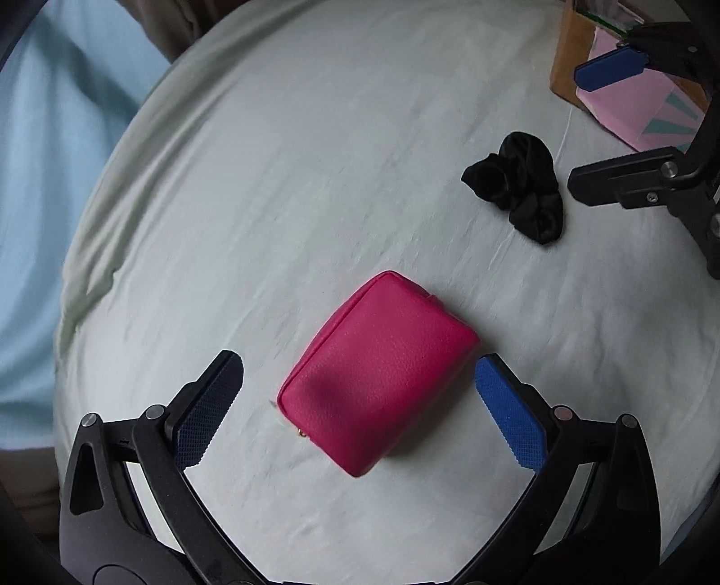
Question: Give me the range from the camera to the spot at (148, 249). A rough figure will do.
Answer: ~192 millimetres

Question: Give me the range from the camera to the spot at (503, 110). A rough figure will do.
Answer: ~156 millimetres

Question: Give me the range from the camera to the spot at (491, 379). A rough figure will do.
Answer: ~93 millimetres

